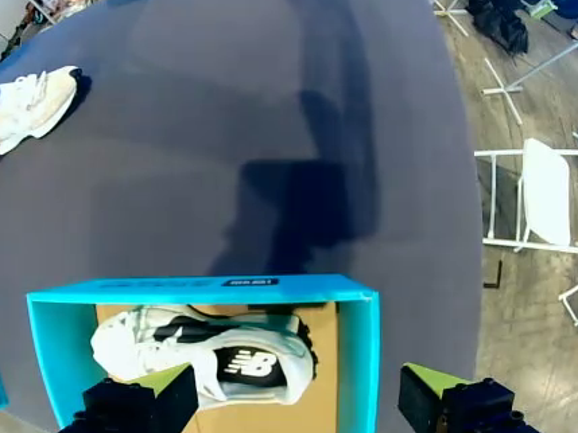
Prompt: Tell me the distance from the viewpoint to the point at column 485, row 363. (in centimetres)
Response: 108.6 centimetres

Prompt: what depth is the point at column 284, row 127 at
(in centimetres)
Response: 38.1 centimetres

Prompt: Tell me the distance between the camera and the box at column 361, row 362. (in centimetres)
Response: 23.8 centimetres

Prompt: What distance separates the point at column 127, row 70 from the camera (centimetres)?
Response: 39.2 centimetres

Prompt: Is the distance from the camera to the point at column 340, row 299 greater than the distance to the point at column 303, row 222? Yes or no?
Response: no

